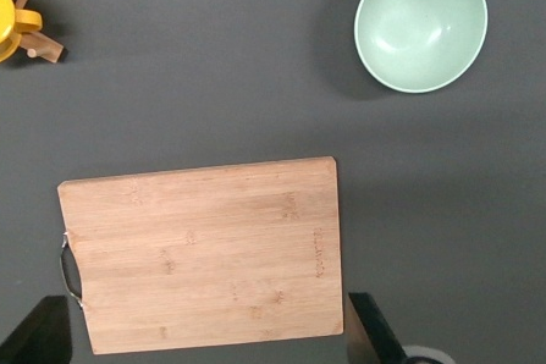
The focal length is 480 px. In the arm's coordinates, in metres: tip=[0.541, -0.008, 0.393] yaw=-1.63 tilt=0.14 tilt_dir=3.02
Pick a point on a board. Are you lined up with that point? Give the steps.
Board: pixel (205, 251)
Where the gripper would land: (233, 121)
Gap right in the picture ~ -0.037 m
Gap up in the picture ~ -0.158 m
Picture right, in the arm's axes = (cos(yaw), sin(yaw)) = (cos(-1.63), sin(-1.63)) = (-0.059, -0.998)
Picture up, in the arm's axes = (-sin(yaw), cos(yaw)) = (0.998, -0.059)
Move = gap right * picture right + gap up * picture up = -0.037 * (-0.059, -0.998) + (-0.158) * (0.998, -0.059) = (-0.156, 0.046) m
New position = tip + move = (0.541, -0.008) + (-0.156, 0.046) = (0.385, 0.038) m
Distance to move = sqrt((-0.156)**2 + 0.046**2) = 0.163 m
Lined up (within 0.02 m)? 0.163 >= 0.02, so no
